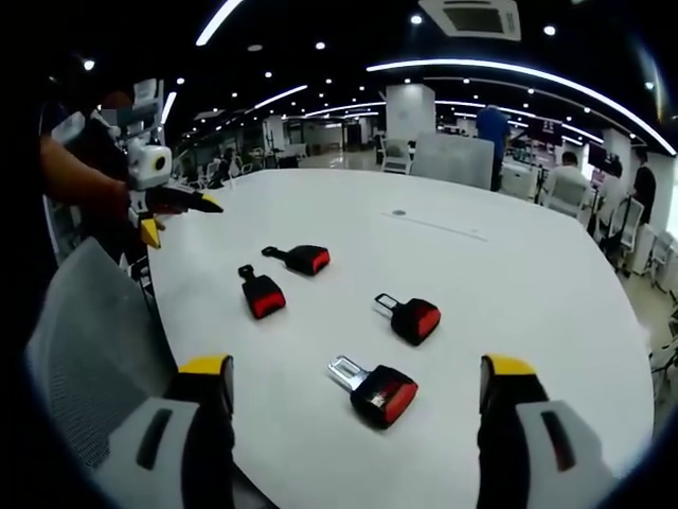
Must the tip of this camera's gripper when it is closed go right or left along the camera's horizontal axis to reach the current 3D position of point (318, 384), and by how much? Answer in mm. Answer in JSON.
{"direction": "left", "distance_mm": 33}

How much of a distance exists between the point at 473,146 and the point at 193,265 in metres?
1.254

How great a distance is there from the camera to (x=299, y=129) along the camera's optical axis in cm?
573.3

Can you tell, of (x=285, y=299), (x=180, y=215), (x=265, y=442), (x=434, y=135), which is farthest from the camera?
(x=434, y=135)

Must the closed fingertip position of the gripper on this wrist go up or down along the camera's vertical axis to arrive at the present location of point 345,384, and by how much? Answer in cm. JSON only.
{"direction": "down", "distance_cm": 6.3}

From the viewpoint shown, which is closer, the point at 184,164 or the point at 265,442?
the point at 265,442

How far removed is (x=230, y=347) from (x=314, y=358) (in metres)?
0.112

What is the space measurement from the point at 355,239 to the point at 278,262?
0.173 metres

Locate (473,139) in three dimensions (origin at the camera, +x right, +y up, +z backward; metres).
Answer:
(0.647, 0.620, -0.896)

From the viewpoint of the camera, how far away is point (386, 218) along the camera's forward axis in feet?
1.913

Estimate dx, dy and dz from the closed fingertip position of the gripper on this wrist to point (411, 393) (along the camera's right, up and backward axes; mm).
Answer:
(53, -57, -42)

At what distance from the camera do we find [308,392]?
19.5 centimetres

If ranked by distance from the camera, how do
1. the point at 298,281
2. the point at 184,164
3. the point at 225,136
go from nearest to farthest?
the point at 298,281 < the point at 184,164 < the point at 225,136

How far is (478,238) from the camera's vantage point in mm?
470

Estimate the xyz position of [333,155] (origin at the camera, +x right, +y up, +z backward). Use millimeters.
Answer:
(-387, 2937, -5795)

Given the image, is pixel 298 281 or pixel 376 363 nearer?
pixel 376 363

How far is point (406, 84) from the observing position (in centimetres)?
395.3

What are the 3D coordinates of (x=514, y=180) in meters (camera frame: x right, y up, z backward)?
(1.941, 0.921, -1.943)

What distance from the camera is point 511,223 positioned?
0.554m

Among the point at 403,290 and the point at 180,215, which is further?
the point at 180,215

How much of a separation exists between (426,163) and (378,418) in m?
1.224

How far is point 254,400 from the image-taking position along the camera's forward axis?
18.3 centimetres

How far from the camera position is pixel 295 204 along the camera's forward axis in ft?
2.456

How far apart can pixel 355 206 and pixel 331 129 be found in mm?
6281

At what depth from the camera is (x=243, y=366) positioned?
218mm

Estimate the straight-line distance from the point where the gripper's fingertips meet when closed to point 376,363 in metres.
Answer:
0.113

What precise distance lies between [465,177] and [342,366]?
43.74 inches
